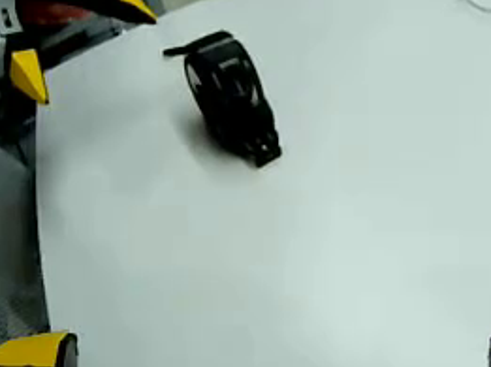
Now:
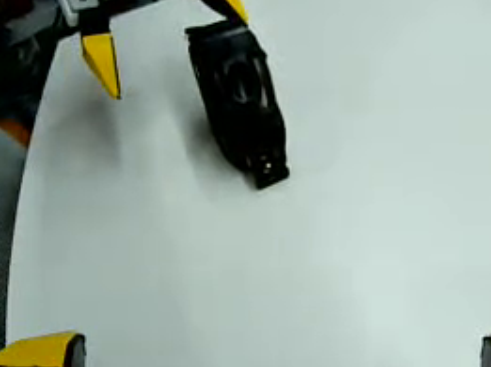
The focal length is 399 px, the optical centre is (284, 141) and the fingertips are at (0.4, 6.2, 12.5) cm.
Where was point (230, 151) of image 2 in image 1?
[228, 140]
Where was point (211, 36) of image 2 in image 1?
[204, 47]
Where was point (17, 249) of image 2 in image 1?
[45, 257]
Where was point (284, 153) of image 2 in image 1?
[276, 136]
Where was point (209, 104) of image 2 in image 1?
[204, 104]
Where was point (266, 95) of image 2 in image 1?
[256, 90]
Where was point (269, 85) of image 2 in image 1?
[258, 82]
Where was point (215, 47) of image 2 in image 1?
[209, 55]
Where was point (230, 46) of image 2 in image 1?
[223, 52]
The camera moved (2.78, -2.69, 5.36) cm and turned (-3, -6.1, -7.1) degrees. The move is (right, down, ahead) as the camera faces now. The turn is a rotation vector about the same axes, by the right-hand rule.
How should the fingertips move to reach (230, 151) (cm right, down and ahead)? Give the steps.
Match in image 1: (228, 140)
Lens distortion: small
Corrected for the turn = (228, 140) rotated by (3, 6.1, 7.1) degrees = (273, 115)
Shift in x = 273 - 230 = 43 px
Pixels from centre = 273 - 284 = -11 px
Depth = (focal length * move right - pixels from centre * move ahead) / shift = (399 * 2.78 - (-11) * 5.36) / 43 = (1109.22 - (-58.96)) / 43 = 1168.18 / 43 = 27.2 cm
Right of the camera = (x - centre x) * depth / focal length = (230 - 284) * 27.2 / 399 = -3.7 cm
Down from the camera = (y - centre y) * depth / focal length = (151 - 141) * 27.2 / 399 = 0.7 cm
From the fingertips = (right, down, depth) - fingertips = (-3.7, 0.7, 27.2) - (0.4, 6.2, 12.5) = (-4.1, -5.5, 14.7) cm
Would the fingertips close on that exact spot? no
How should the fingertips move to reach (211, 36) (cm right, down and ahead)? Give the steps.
Match in image 1: (204, 47)
Lens distortion: small
Corrected for the turn = (204, 47) rotated by (3, 6.1, 7.1) degrees = (260, 20)
Shift in x = 260 - 211 = 49 px
Pixels from centre = 260 - 284 = -24 px
Depth = (focal length * move right - pixels from centre * move ahead) / shift = (399 * 2.78 - (-24) * 5.36) / 49 = (1109.22 - (-128.64)) / 49 = 1237.86 / 49 = 25.3 cm
Right of the camera: about -4.8 cm
Down from the camera: about -6.9 cm
From the fingertips = (right, down, depth) - fingertips = (-4.8, -6.9, 25.3) - (0.4, 6.2, 12.5) = (-5.2, -13.1, 12.8) cm
Would the fingertips close on that exact spot? no
